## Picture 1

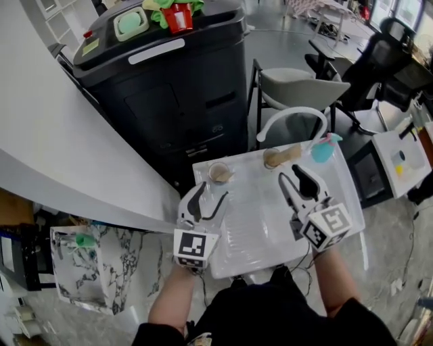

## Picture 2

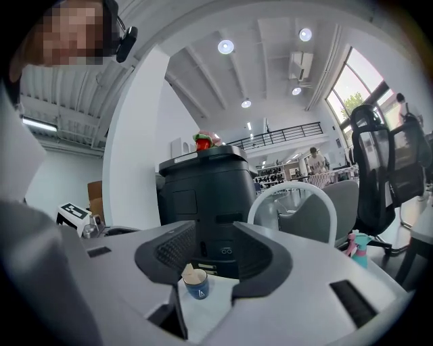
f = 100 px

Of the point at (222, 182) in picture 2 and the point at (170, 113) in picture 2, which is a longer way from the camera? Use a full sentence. Of the point at (222, 182) in picture 2 and the point at (170, 113) in picture 2, the camera is farther from the point at (170, 113) in picture 2.
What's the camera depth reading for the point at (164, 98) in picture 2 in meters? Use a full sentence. From where the picture was taken, the point at (164, 98) in picture 2 is about 1.99 meters away.
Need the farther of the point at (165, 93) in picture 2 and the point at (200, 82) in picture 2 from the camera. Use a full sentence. Seen from the camera, of the point at (165, 93) in picture 2 and the point at (200, 82) in picture 2 the further one is the point at (200, 82) in picture 2.
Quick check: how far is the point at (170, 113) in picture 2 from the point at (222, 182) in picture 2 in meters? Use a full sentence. distance from the point at (170, 113) in picture 2 to the point at (222, 182) in picture 2 is roughly 2.44 meters
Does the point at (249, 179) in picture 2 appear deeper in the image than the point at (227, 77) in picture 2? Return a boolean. false
